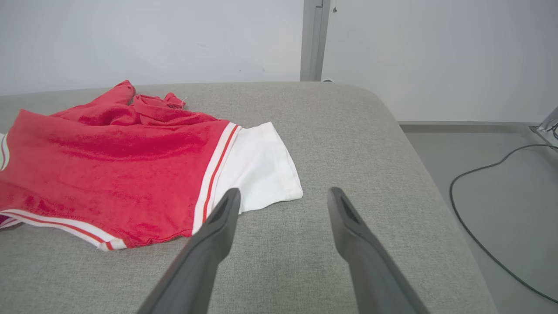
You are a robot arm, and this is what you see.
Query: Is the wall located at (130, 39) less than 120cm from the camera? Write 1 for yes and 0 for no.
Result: 1
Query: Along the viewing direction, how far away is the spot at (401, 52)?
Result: 62.3cm.
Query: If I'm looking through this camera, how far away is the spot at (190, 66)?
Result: 58.0cm or so.
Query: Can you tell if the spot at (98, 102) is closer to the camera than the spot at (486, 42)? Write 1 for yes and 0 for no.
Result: 1
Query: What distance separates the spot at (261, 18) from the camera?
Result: Roughly 50.9cm from the viewpoint.
